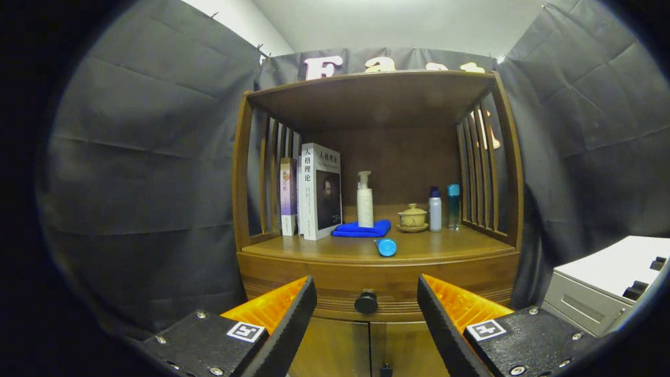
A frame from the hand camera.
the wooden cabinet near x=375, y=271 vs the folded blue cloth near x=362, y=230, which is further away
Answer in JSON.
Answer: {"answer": "folded blue cloth"}
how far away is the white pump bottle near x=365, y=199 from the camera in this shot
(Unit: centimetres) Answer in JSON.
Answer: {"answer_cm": 60.6}
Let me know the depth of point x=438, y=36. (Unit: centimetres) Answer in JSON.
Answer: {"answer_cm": 149.7}
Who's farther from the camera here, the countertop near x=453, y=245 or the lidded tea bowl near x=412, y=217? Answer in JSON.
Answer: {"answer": "lidded tea bowl"}
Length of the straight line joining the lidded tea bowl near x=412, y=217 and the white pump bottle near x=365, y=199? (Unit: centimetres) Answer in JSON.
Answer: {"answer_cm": 14.1}
